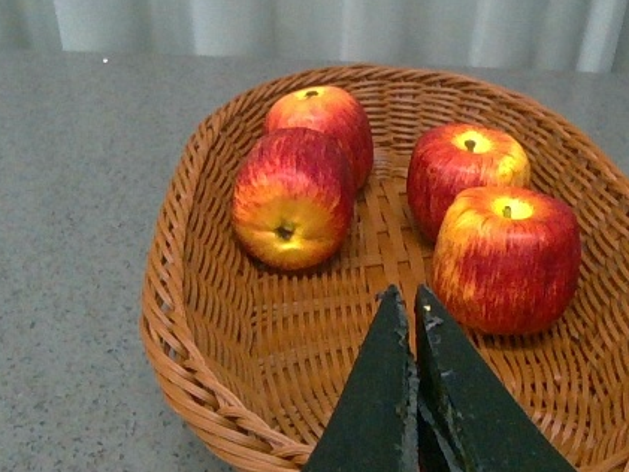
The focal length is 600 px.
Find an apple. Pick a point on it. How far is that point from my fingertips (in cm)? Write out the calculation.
Where the fingertips would meet: pixel (394, 295), depth ~ 10.2 cm
Apple: pixel (507, 257), depth ~ 25.5 cm
Forward = object depth - fingertip depth = 25.5 - 10.2 = 15.3 cm
Right of the fingertips ~ 6.2 cm
Down from the fingertips ~ 1.6 cm
Total distance = sqrt(forward**2 + right**2 + down**2) = sqrt(15.3**2 + 6.2**2 + 1.6**2) = 16.6 cm
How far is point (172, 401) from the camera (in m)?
0.192
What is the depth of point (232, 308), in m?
0.281
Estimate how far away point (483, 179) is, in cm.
31.1
